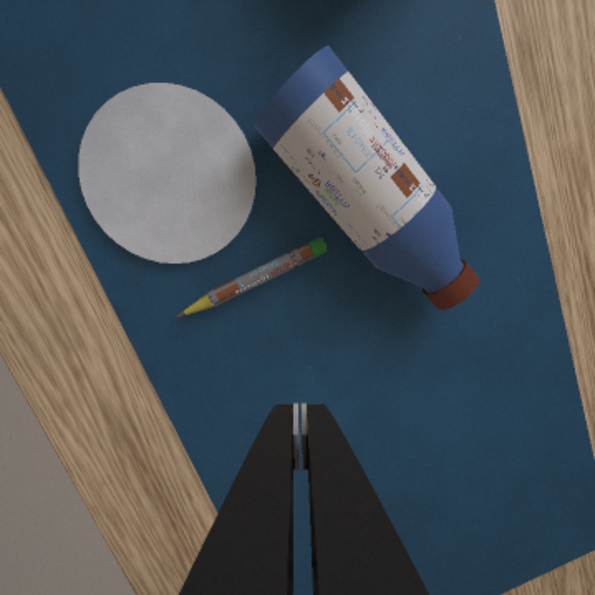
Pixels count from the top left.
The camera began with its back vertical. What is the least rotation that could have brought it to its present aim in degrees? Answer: 79 degrees
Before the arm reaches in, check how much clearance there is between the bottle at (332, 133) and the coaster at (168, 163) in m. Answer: 0.011 m
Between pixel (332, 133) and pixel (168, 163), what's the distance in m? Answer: 0.096 m
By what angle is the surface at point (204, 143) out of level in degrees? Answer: 0 degrees
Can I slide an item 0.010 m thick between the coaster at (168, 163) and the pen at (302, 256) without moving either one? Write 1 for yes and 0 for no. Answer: 1
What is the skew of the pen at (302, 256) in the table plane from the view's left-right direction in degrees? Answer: 26 degrees
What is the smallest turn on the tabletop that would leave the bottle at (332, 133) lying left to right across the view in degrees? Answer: 47 degrees
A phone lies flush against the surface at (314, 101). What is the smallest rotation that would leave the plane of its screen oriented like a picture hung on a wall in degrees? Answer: 82 degrees
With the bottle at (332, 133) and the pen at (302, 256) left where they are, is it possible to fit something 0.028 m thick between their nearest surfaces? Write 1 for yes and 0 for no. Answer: 0
